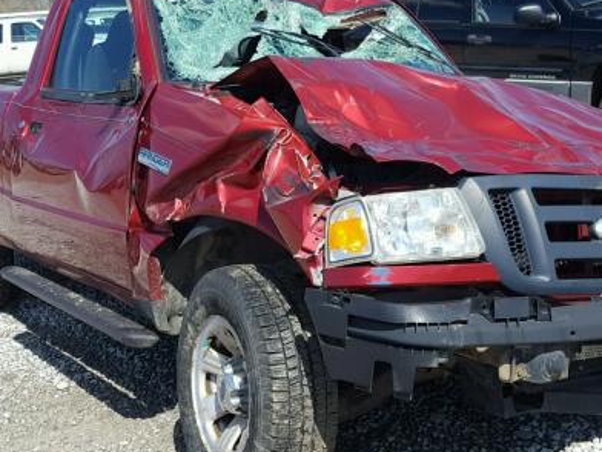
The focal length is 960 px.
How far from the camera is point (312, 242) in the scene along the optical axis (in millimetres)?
2924

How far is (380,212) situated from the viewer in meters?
2.89

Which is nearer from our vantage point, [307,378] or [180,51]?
[307,378]

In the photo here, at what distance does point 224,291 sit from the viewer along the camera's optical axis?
3247 mm

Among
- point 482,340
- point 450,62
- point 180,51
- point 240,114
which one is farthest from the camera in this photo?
point 450,62

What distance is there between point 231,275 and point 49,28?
2.27 m

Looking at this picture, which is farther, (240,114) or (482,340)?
(240,114)

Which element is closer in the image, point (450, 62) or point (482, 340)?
point (482, 340)

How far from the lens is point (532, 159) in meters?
3.04

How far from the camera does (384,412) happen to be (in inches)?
162

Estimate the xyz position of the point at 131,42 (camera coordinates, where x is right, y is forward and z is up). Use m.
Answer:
(-0.74, 4.20, 0.81)

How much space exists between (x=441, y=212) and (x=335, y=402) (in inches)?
28.5

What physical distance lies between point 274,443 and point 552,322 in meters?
0.95

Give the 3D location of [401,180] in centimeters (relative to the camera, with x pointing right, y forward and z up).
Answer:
(32, 303, 14)

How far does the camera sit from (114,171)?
13.0ft

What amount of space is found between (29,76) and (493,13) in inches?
212

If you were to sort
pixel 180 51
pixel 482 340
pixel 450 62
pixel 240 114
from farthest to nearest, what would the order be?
pixel 450 62 → pixel 180 51 → pixel 240 114 → pixel 482 340

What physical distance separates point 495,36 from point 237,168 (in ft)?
20.6

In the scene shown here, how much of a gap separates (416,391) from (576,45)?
5304mm

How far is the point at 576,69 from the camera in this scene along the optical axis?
8.43m

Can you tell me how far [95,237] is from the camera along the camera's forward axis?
13.8ft

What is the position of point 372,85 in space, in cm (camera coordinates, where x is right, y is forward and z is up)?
(26, 346, 51)

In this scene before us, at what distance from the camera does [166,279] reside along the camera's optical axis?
3846 mm
